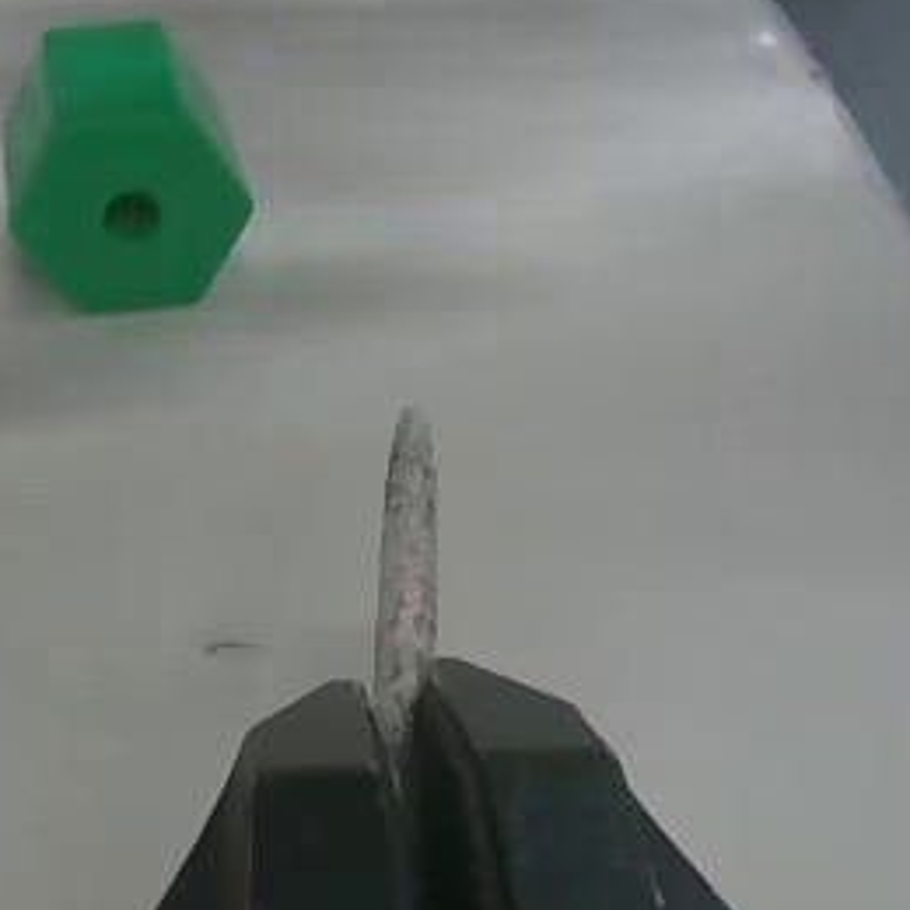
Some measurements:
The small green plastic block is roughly 30 mm across.
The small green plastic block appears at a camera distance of 183 mm.
